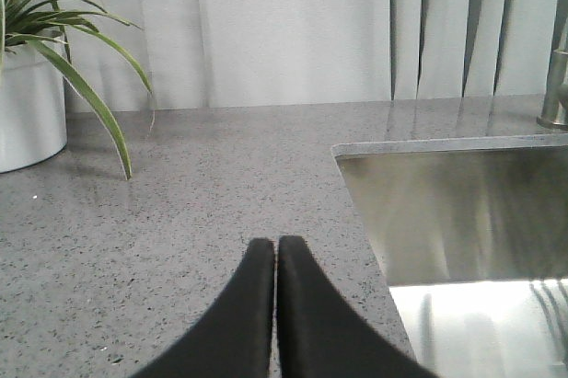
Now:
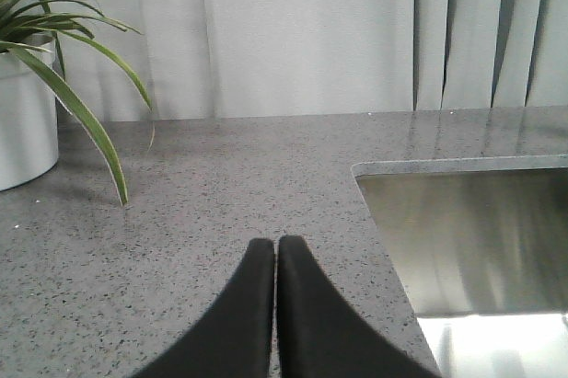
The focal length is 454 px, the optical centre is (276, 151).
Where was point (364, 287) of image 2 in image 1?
[335, 238]
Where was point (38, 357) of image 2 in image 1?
[63, 291]
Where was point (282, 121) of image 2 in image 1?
[270, 110]
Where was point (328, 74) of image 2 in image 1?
[313, 67]
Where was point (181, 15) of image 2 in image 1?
[178, 12]
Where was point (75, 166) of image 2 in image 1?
[82, 149]
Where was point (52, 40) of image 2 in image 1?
[62, 35]
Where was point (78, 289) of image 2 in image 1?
[93, 243]
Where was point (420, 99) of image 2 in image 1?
[397, 89]
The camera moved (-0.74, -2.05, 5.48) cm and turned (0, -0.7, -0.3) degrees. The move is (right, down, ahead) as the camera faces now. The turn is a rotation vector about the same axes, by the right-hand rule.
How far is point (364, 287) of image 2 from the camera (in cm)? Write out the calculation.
Same point in image 1: (335, 238)
Lens distortion: small
Corrected for the turn = (335, 238) rotated by (0, 0.7, 0.3) degrees = (340, 238)
Disparity in y = 238 - 287 = -49 px
Pixels from centre = 238 - 151 = 87 px
Depth = (focal length · move down - pixels from centre · move ahead) / disparity = (454 · (-2.05) - 87 · 5.48) / (-49) = (-930.7 - 476.76) / (-49) = -1407.46 / (-49) = 28.7 cm
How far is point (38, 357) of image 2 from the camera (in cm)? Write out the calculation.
Same point in image 1: (63, 291)
Lens distortion: small
Corrected for the turn = (63, 291) rotated by (0, 0.7, 0.3) degrees = (69, 289)
Disparity in y = 289 - 357 = -68 px
Pixels from centre = 289 - 151 = 138 px
Depth = (focal length · move down - pixels from centre · move ahead) / disparity = (454 · (-2.05) - 138 · 5.48) / (-68) = (-930.7 - 756.24) / (-68) = -1686.94 / (-68) = 24.8 cm
